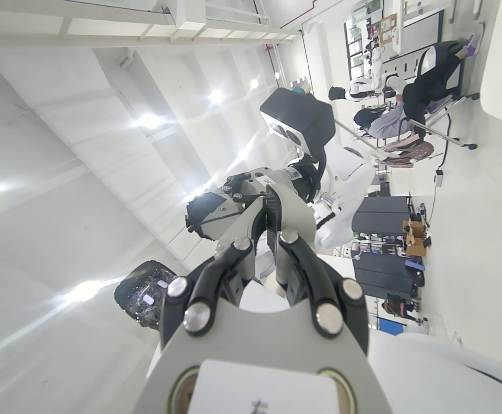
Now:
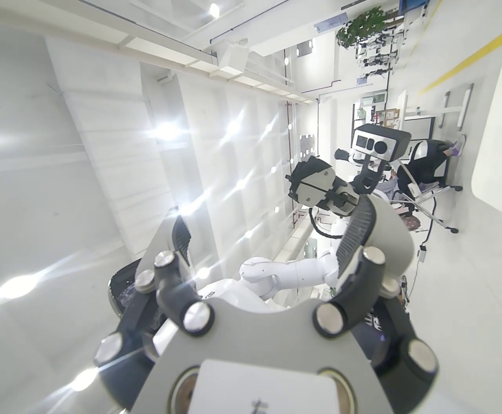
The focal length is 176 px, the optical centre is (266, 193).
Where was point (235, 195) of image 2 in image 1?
[239, 167]
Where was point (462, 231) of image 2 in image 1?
[481, 145]
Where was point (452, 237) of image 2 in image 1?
[471, 154]
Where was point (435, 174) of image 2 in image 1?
[447, 86]
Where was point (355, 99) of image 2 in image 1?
[345, 16]
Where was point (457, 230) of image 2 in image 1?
[476, 146]
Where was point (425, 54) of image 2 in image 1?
out of view
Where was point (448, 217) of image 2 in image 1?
[465, 133]
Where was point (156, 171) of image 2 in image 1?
[156, 164]
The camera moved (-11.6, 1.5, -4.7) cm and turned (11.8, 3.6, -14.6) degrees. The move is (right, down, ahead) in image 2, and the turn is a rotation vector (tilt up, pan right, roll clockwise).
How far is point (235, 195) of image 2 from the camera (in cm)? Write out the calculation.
Match in image 1: (239, 167)
Lens distortion: small
With the camera's turn undone = (239, 167) rotated by (-11.8, -3.6, 14.6) degrees = (231, 196)
Disparity in x = 231 - 235 = -4 px, too small to triangulate
Depth by eye: about 563.1 cm
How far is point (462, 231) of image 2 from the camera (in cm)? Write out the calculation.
Match in image 1: (481, 145)
Lens distortion: small
With the camera's turn undone = (481, 145) rotated by (-11.8, -3.6, 14.6) degrees = (455, 234)
Disparity in x = 455 - 462 = -7 px, too small to triangulate
Depth by eye: about 181.9 cm
